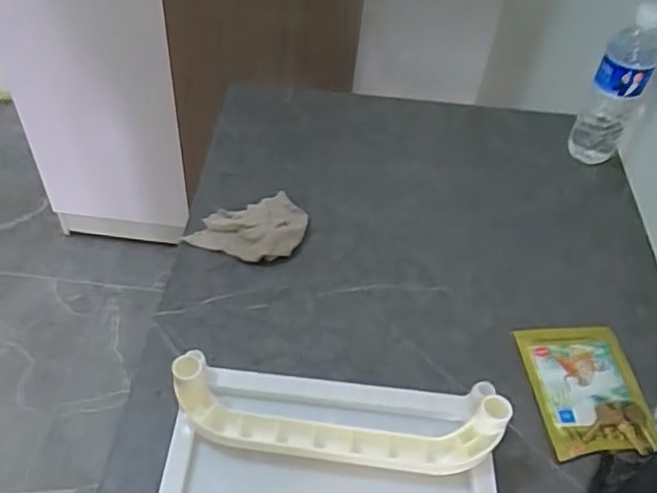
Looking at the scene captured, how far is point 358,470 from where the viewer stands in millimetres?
563

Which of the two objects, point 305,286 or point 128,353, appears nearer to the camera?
point 305,286

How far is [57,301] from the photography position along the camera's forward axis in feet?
4.758

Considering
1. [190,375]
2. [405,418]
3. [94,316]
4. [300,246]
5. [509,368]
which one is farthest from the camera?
[94,316]

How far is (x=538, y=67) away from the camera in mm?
1351

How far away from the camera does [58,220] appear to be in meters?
1.547

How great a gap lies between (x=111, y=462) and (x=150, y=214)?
1.335m

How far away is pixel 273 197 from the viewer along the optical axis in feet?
2.641

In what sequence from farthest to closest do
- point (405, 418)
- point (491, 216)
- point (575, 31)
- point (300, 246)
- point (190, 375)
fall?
point (575, 31) > point (491, 216) > point (300, 246) > point (405, 418) > point (190, 375)

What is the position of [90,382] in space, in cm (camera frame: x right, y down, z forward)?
(-52.2, 29.8, 132.4)

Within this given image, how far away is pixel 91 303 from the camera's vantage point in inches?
57.43

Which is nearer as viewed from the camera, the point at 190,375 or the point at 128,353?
the point at 190,375

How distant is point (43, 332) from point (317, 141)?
0.898 meters

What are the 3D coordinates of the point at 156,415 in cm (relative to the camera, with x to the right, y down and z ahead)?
(-17.5, 17.2, 61.9)

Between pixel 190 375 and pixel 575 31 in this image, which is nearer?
pixel 190 375

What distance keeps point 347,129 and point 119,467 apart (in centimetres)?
57.1

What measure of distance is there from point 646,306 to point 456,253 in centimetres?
22.6

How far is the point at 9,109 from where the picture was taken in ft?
5.529

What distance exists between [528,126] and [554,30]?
0.431 metres

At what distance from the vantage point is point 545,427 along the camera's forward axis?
63.3 cm

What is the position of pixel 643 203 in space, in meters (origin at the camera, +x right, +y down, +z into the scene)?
(0.419, -0.058, 0.847)

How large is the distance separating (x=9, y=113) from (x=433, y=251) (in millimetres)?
1429

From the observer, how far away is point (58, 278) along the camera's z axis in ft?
4.882
